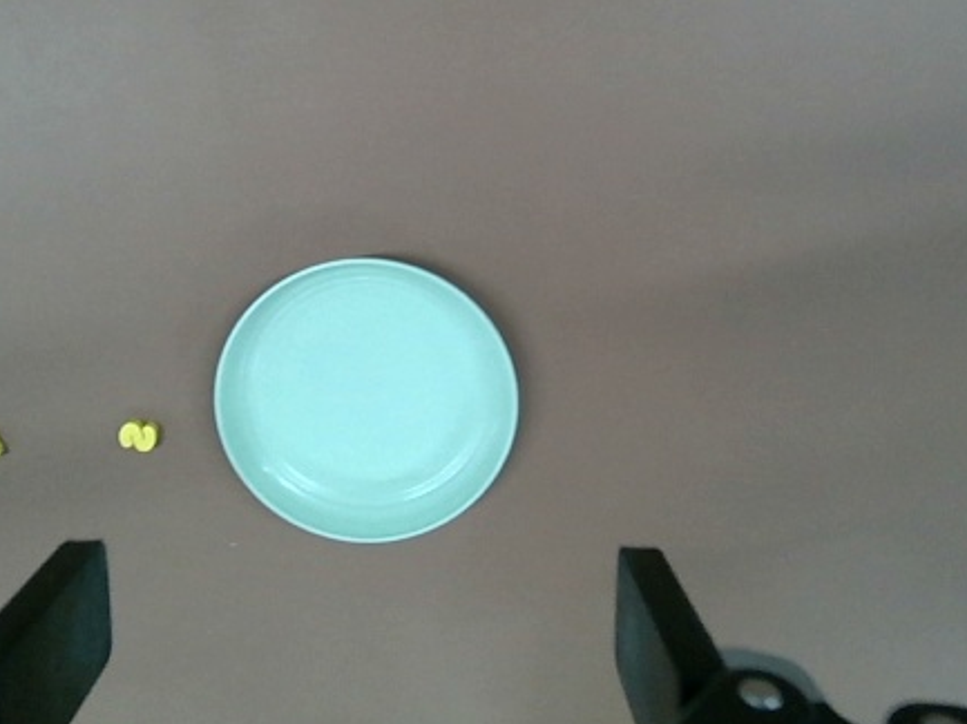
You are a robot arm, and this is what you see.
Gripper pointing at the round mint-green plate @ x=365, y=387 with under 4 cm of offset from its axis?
Nope
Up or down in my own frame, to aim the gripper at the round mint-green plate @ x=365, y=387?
Down
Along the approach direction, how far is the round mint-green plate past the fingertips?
41.3 cm
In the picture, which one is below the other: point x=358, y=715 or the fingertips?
Point x=358, y=715
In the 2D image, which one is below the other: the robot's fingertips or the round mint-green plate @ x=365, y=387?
The robot's fingertips
